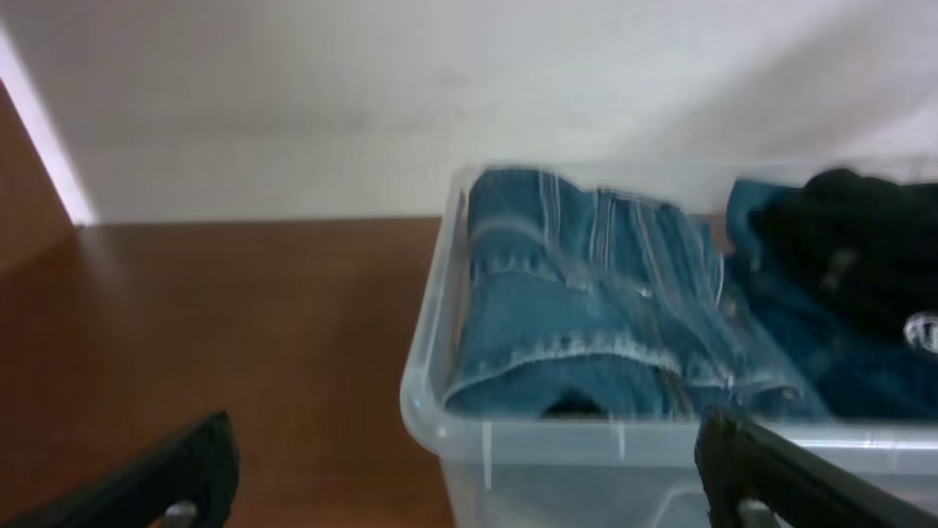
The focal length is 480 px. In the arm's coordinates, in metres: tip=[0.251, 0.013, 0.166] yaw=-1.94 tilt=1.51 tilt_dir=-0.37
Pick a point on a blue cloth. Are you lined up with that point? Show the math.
Blue cloth: pixel (601, 327)
Where the gripper would land if it went straight down: below the picture
Error right in the picture ≈ 0.054 m
Error up in the picture ≈ 0.098 m
Picture right, in the arm's axes = (cos(yaw), sin(yaw)) = (cos(-1.94), sin(-1.94)) = (-0.361, -0.933)
Picture up, in the arm's axes = (-sin(yaw), cos(yaw)) = (0.933, -0.361)
Move = error right × picture right + error up × picture up = 0.054 × (-0.361, -0.933) + 0.098 × (0.933, -0.361) = (0.072, -0.086) m
Target = tip + move = (0.251, 0.013) + (0.072, -0.086) = (0.323, -0.073) m
Distance to move = √(0.072² + (-0.086)²) = 0.112 m
Lined up (within 0.02 m)? 0.112 ≥ 0.02, so no
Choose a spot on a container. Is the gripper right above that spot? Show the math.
Container: pixel (503, 474)
Where the gripper would land if it went straight down: below the picture
Error right in the picture ≈ 0.010 m
Error up in the picture ≈ 0.055 m
Picture right, in the arm's axes = (cos(yaw), sin(yaw)) = (cos(-1.94), sin(-1.94)) = (-0.361, -0.933)
Picture up, in the arm's axes = (-sin(yaw), cos(yaw)) = (0.933, -0.361)
Move = error right × picture right + error up × picture up = 0.010 × (-0.361, -0.933) + 0.055 × (0.933, -0.361) = (0.048, -0.029) m
Target = tip + move = (0.251, 0.013) + (0.048, -0.029) = (0.299, -0.016) m
Distance to move = √(0.048² + (-0.029)²) = 0.056 m
Lined up (within 0.02 m)? 0.056 ≥ 0.02, so no
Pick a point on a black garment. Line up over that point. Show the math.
Black garment: pixel (847, 232)
Where the gripper would land if it went straight down: below the picture
Error right in the picture ≈ 0.236 m
Error up in the picture ≈ 0.205 m
Picture right, in the arm's axes = (cos(yaw), sin(yaw)) = (cos(-1.94), sin(-1.94)) = (-0.361, -0.933)
Picture up, in the arm's axes = (-sin(yaw), cos(yaw)) = (0.933, -0.361)
Move = error right × picture right + error up × picture up = 0.236 × (-0.361, -0.933) + 0.205 × (0.933, -0.361) = (0.106, -0.294) m
Target = tip + move = (0.251, 0.013) + (0.106, -0.294) = (0.357, -0.281) m
Distance to move = √(0.106² + (-0.294)²) = 0.313 m
Lined up already (within 0.02 m)? 0.313 ≥ 0.02, so no
